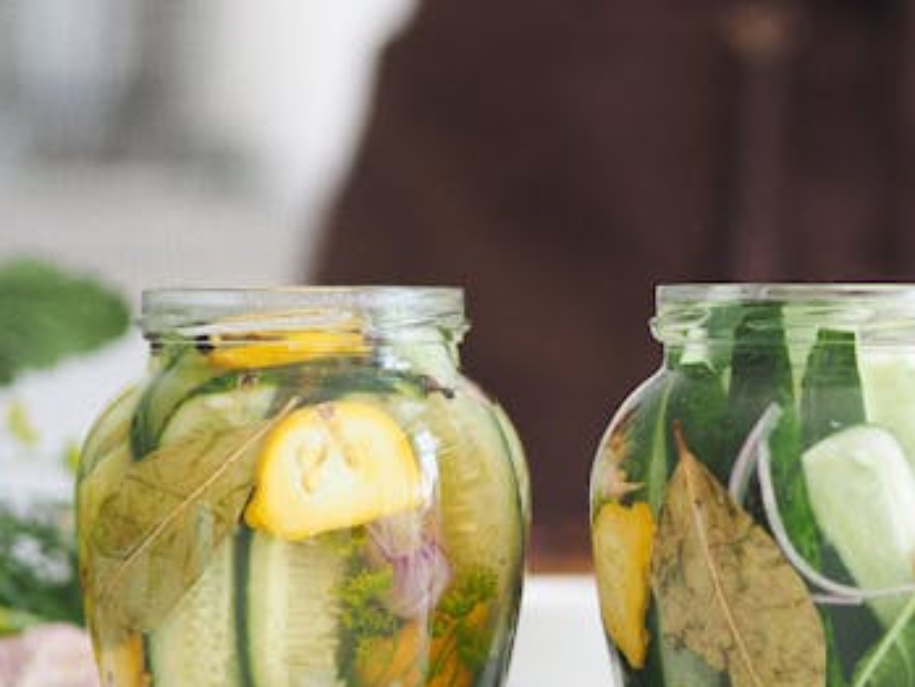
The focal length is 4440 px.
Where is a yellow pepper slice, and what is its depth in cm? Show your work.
Position in the image: (334, 470)
Endpoints: (250, 502), (410, 447)
Apparent span = sqrt((410 - 250)^2 + (502 - 447)^2) = 169 px
Real span ≈ 3.9 cm
Distance from the camera = focal length * real span / apparent span = 4440 * 3.9 / 169 = 102.5 cm
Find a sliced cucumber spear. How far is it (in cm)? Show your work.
Position in the image: (869, 510)
Endpoints: (842, 431), (897, 612)
Apparent span = sqrt((897 - 842)^2 + (612 - 431)^2) = 189 px
Real span ≈ 4.3 cm
Distance from the camera = focal length * real span / apparent span = 4440 * 4.3 / 189 = 101.0 cm
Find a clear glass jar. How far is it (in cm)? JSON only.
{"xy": [819, 554], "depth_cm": 101.2}
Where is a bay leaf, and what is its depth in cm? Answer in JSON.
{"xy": [740, 609], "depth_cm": 101.6}
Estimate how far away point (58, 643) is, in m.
1.164
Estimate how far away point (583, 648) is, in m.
1.310
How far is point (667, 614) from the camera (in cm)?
102.9
